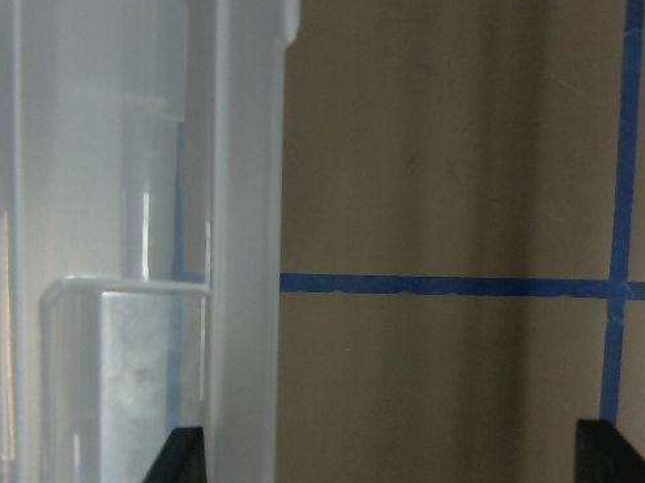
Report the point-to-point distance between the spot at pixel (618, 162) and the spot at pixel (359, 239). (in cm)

~14.3 centimeters

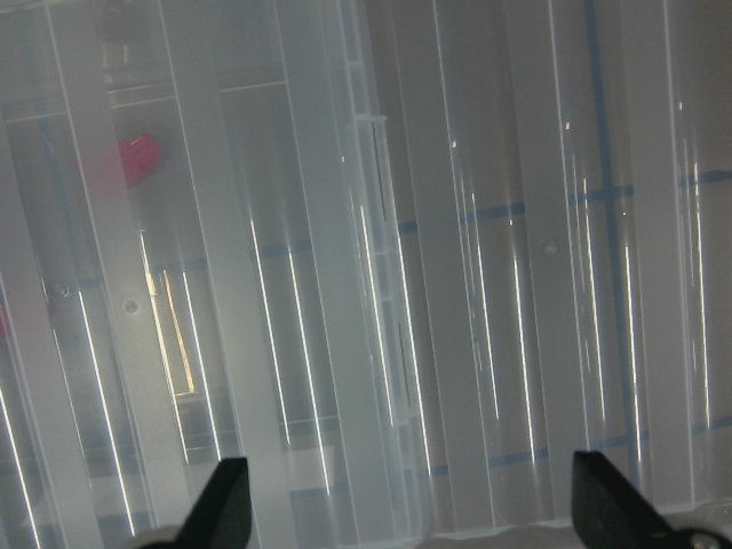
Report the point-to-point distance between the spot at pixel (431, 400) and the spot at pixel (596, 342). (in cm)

~16.5 centimeters

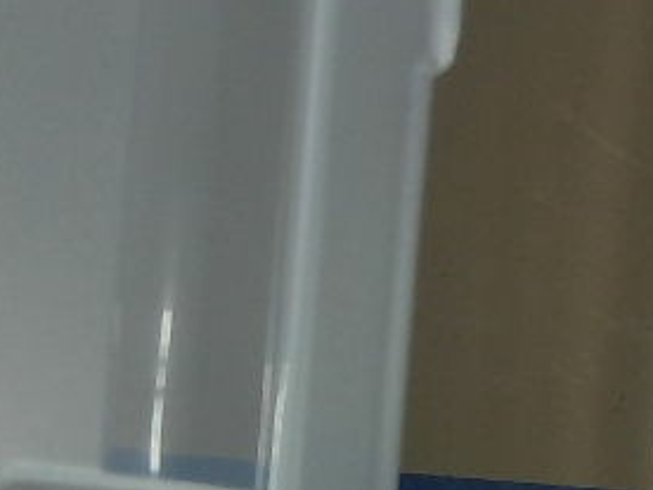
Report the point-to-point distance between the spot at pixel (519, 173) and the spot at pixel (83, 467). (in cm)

~15.0 centimeters

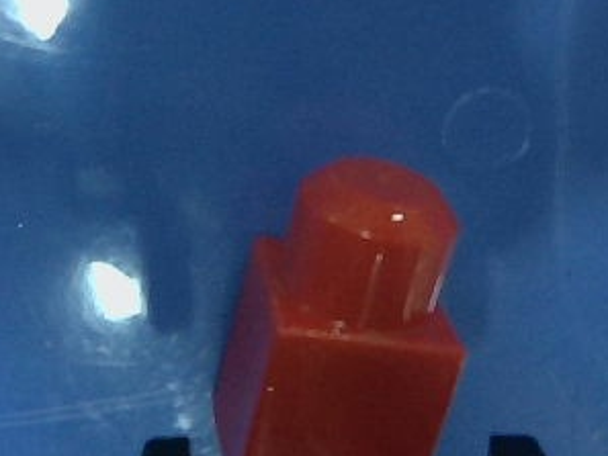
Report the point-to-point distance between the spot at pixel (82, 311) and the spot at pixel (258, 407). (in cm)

~4.1 centimeters

